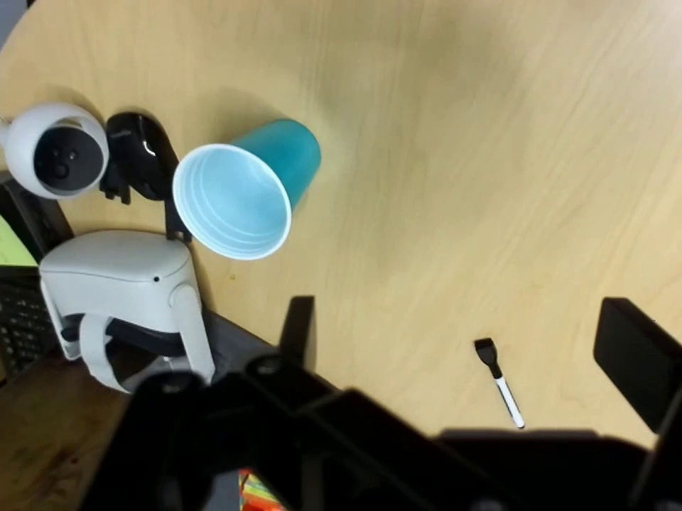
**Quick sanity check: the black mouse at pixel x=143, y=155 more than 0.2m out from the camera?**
Yes

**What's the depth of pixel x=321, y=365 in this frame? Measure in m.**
About 0.618m

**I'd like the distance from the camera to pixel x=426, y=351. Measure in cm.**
About 56.1cm

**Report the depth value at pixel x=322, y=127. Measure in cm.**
About 46.5cm

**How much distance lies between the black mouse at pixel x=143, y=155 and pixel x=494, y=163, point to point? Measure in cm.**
About 32.5cm

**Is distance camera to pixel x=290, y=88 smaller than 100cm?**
Yes

